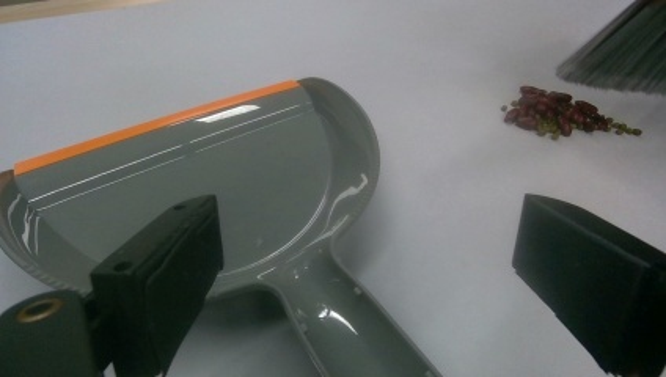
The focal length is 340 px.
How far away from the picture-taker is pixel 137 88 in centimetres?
24.4

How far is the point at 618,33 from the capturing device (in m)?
0.212

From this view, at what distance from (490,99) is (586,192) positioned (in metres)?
0.098

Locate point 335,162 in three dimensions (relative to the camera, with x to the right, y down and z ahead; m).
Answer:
(0.001, -0.016, 0.208)

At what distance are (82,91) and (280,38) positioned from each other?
0.528 ft

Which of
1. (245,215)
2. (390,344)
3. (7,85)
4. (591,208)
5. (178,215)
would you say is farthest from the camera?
(7,85)

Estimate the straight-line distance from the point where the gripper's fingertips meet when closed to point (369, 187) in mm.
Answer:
85

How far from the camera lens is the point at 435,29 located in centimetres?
34.4

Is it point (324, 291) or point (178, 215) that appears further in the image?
point (324, 291)

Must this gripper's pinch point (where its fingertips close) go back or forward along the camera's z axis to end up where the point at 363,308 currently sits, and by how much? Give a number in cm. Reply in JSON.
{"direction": "forward", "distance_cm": 3.7}

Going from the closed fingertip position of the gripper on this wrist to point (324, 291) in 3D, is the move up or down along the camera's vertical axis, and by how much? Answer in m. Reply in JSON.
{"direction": "down", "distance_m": 0.039}

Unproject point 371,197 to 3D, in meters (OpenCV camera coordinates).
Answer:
(0.021, 0.005, 0.193)

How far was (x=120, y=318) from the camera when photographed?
2.36 inches

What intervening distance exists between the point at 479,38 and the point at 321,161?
24.0 cm

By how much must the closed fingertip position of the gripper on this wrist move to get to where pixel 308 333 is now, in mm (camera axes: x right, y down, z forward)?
(-20, 53, 29)

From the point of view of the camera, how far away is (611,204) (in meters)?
0.206

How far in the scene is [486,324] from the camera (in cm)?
15.2

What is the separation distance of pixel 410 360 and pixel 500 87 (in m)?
0.236

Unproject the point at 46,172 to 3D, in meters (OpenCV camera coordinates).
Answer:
(-0.153, -0.009, 0.180)

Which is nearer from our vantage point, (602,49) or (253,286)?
(253,286)

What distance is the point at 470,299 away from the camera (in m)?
0.160

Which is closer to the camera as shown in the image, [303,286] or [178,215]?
[178,215]

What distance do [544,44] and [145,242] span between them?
399mm

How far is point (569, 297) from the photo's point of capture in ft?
0.226

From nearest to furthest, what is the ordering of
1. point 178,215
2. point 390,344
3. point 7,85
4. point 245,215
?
point 178,215 → point 390,344 → point 245,215 → point 7,85

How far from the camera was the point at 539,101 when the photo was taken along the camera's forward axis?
26.4cm

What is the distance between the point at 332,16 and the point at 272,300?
0.972 ft
